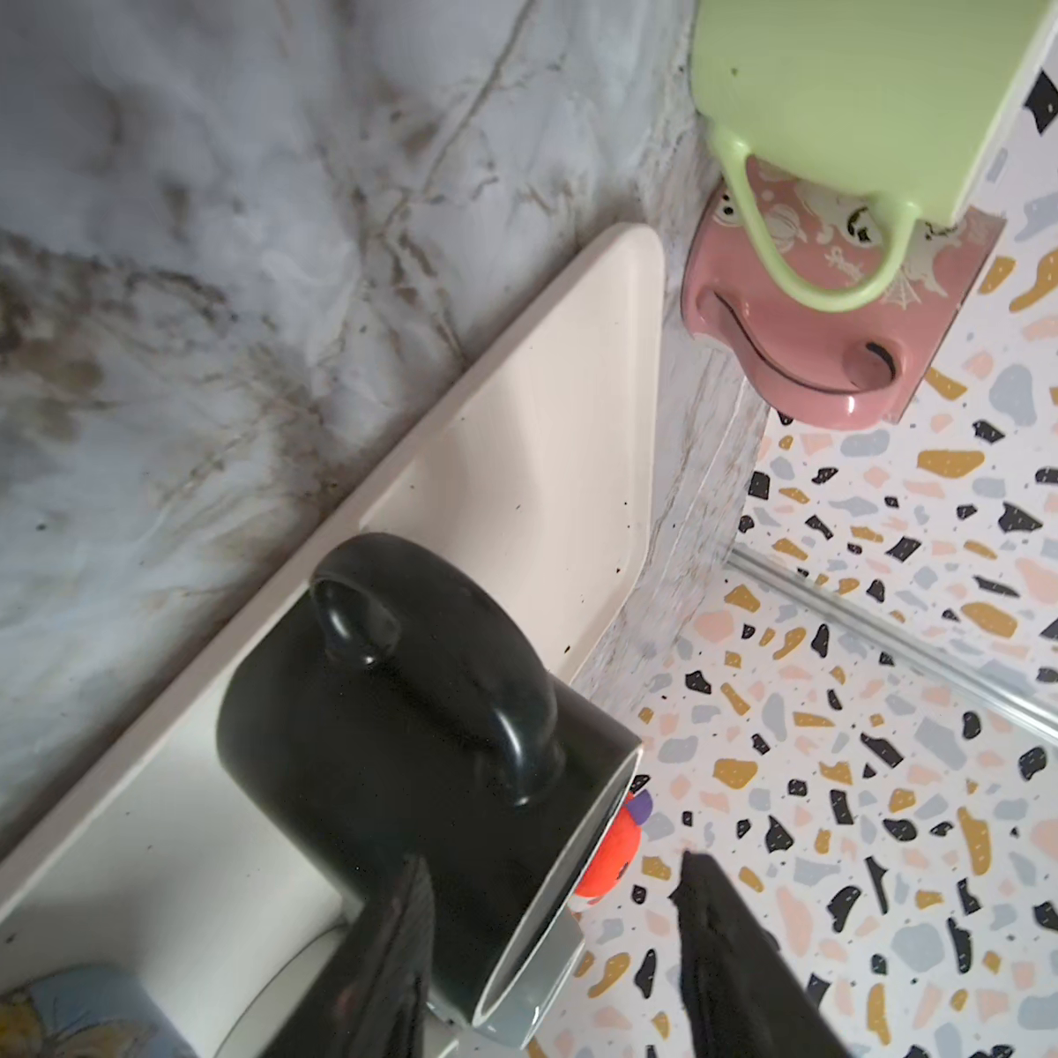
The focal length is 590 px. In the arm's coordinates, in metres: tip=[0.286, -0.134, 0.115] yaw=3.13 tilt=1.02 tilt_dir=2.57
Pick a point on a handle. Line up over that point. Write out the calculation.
Handle: at (409, 619)
Spot straight below the gripper: (160, 562)
Offset right in the image ~ 0.021 m
Offset up in the image ~ 0.001 m
Image right, in the arm's axes = (cos(yaw), sin(yaw)) = (cos(3.13), sin(3.13)) = (-1.000, 0.012)
Image up, in the arm's axes = (-sin(yaw), cos(yaw)) = (-0.012, -1.000)
Move = offset right * image right + offset up * image up = 0.021 * (-1.000, 0.012) + 0.001 * (-0.012, -1.000) = (-0.021, -0.001) m
Goal = tip + move = (0.286, -0.134) + (-0.021, -0.001) = (0.265, -0.135) m
Distance to move = sqrt((-0.021)**2 + (-0.001)**2) = 0.021 m
Lined up already (within 0.02 m)? 0.021 >= 0.02, so no
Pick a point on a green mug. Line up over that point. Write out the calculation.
Green mug: at (874, 93)
Spot straight below the gripper: (160, 562)
Offset right in the image ~ 0.214 m
Offset up in the image ~ 0.041 m
Image right, in the arm's axes = (cos(yaw), sin(yaw)) = (cos(3.13), sin(3.13)) = (-1.000, 0.012)
Image up, in the arm's axes = (-sin(yaw), cos(yaw)) = (-0.012, -1.000)
Move = offset right * image right + offset up * image up = 0.214 * (-1.000, 0.012) + 0.041 * (-0.012, -1.000) = (-0.214, -0.038) m
Goal = tip + move = (0.286, -0.134) + (-0.214, -0.038) = (0.072, -0.172) m
Distance to move = sqrt((-0.214)**2 + (-0.038)**2) = 0.217 m
Lined up already (within 0.02 m)? 0.217 >= 0.02, so no
